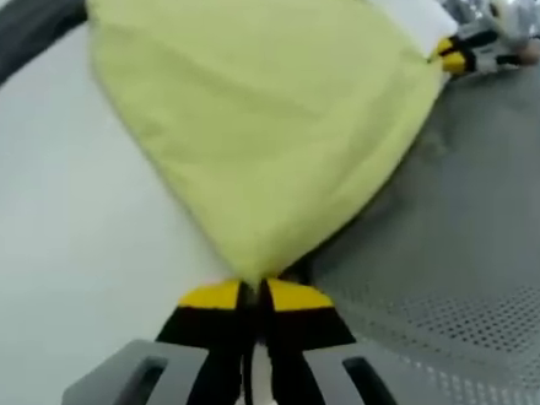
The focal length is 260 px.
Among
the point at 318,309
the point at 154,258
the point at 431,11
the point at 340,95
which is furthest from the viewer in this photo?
the point at 431,11

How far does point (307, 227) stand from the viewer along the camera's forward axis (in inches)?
5.84

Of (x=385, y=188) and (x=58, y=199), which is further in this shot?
(x=385, y=188)

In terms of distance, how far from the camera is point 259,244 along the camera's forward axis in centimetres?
13.4

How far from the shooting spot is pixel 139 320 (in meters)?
0.107

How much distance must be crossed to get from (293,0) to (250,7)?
0.062 metres

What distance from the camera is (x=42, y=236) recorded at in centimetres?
9.6

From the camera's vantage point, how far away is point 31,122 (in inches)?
4.04

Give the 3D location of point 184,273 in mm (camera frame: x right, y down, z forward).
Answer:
(-41, 36, 121)

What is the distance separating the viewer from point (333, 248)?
16.4 centimetres

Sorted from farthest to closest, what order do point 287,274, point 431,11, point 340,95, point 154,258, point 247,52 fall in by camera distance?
1. point 431,11
2. point 340,95
3. point 247,52
4. point 287,274
5. point 154,258

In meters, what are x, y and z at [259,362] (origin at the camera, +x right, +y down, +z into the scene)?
(-0.004, 0.092, 0.128)

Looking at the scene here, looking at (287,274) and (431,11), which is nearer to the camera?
(287,274)

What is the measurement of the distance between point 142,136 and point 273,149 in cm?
7.6

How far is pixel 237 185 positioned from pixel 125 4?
0.174 metres

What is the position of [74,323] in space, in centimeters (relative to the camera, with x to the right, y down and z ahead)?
(-9.5, 6.5, 9.3)

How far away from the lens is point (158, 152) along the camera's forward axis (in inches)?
5.06

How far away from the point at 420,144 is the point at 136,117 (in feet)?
0.851

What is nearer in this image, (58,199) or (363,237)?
(58,199)

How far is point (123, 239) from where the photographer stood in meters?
0.114

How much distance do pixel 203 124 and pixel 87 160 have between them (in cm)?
7.0

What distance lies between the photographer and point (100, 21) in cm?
12.5

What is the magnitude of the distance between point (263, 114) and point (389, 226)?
0.122 meters
